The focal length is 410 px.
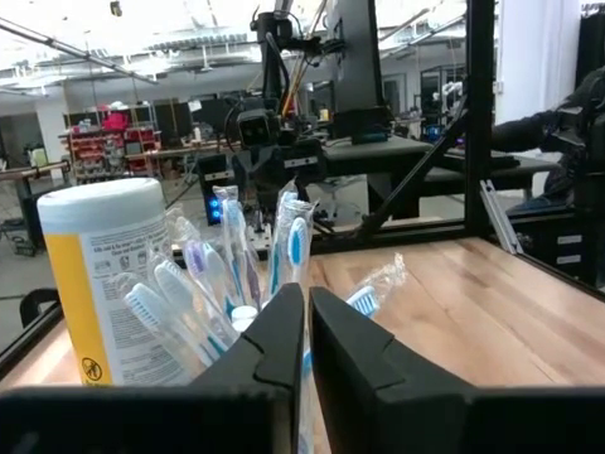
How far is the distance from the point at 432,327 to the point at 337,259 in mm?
183

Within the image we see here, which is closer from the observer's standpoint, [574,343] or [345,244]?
[574,343]

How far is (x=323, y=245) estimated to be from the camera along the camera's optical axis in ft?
2.023

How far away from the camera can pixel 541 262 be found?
1.773 feet

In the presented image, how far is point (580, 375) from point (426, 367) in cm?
36.0

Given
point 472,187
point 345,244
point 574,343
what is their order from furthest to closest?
1. point 472,187
2. point 345,244
3. point 574,343

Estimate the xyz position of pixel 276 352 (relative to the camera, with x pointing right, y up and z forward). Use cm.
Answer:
(-0.4, -2.1, 6.9)

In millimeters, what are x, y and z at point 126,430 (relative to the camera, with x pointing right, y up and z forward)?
(-16, -18, 35)

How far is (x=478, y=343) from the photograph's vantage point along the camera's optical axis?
0.386m

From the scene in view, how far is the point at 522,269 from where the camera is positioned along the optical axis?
0.526m

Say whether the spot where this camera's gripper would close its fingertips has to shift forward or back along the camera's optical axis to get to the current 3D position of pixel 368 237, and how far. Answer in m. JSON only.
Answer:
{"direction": "forward", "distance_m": 0.529}

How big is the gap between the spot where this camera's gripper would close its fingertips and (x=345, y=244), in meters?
0.515

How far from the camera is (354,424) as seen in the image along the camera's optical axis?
0.227 feet

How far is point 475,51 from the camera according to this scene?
68.8cm

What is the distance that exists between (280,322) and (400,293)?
0.415 meters

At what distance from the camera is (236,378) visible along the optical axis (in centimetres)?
5.9

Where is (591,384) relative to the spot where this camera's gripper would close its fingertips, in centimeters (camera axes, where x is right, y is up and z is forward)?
(22.5, -10.3, 22.7)

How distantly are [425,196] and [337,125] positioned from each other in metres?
0.356

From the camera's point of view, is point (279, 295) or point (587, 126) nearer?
point (279, 295)

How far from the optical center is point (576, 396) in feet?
0.123

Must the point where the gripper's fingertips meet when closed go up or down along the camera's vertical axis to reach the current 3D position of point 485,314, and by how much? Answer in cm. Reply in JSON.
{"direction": "down", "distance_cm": 7.0}

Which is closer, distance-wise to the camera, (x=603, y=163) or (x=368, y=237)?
(x=368, y=237)

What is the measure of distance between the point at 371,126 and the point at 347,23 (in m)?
0.373

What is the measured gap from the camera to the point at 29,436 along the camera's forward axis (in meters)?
0.034

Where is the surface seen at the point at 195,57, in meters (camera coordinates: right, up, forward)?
(-1.081, 1.715, 4.052)

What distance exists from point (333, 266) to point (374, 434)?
1.588 feet

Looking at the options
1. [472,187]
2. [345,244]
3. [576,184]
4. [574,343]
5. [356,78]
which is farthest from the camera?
[356,78]
